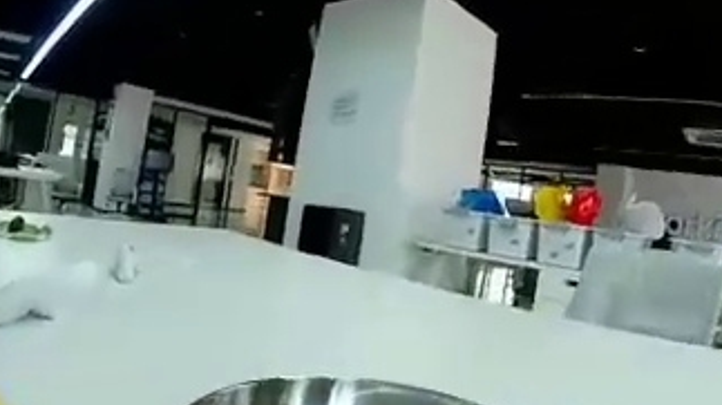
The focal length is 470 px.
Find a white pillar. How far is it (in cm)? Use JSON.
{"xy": [403, 68], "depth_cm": 300.6}
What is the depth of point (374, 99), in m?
3.125
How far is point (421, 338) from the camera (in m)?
0.756
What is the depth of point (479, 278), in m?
2.979
